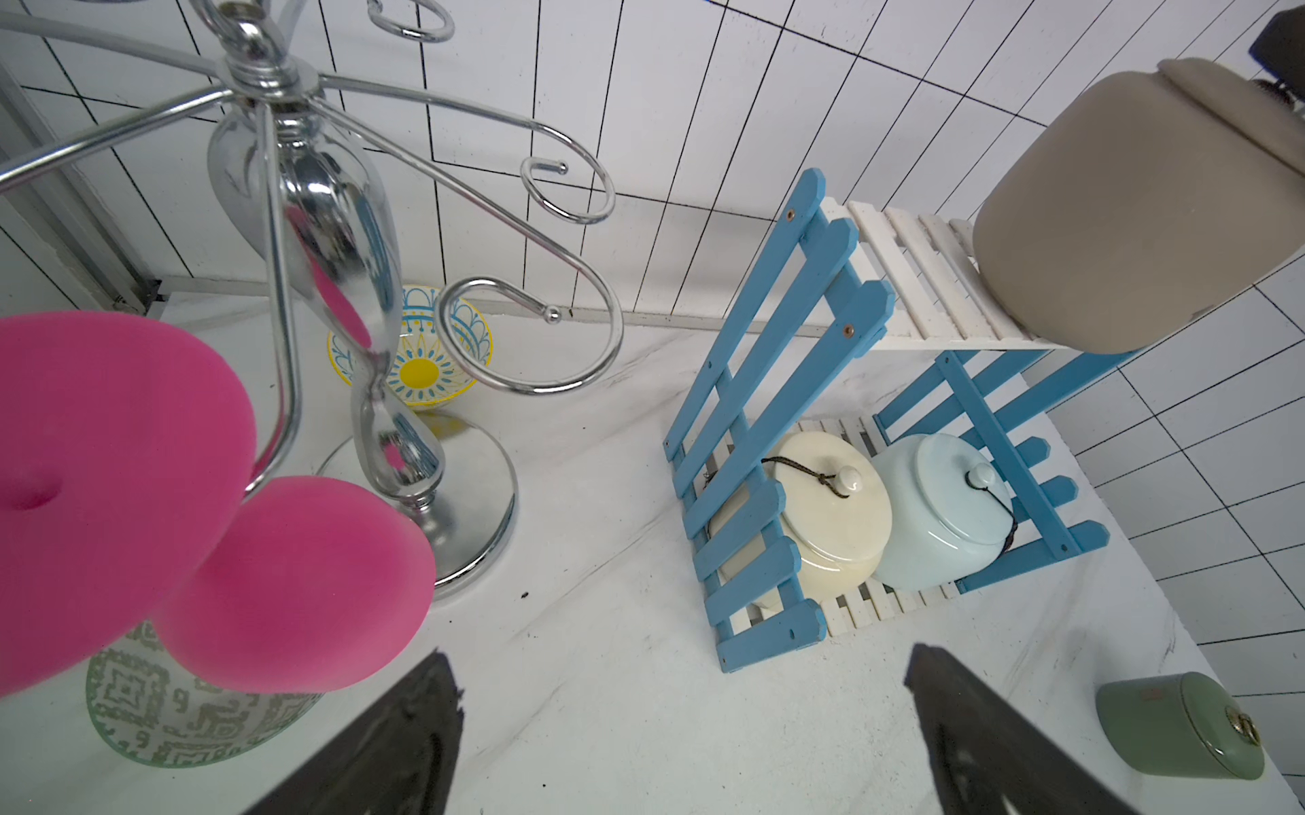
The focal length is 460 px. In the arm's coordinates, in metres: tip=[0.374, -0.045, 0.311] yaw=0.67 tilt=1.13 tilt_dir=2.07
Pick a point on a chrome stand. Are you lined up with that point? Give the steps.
Chrome stand: pixel (292, 174)
Going straight down, the gripper lands at: (537, 736)
Gap right in the image ≈ -0.124 m
Gap up in the image ≈ 0.127 m
Image right, in the arm's axes = (cos(yaw), sin(yaw)) = (cos(0.67), sin(0.67)) = (0.784, 0.621)
Image up, in the arm's axes = (-sin(yaw), cos(yaw)) = (-0.621, 0.784)
Move = gap right · image right + gap up · image up = -0.124 · (0.784, 0.621) + 0.127 · (-0.621, 0.784) = (-0.176, 0.023) m
Target = tip + move = (0.374, -0.045) + (-0.176, 0.023) = (0.198, -0.022) m
Length of the move = √((-0.176)² + 0.023²) = 0.177 m
Lined up (within 0.02 m)? 0.177 ≥ 0.02, so no
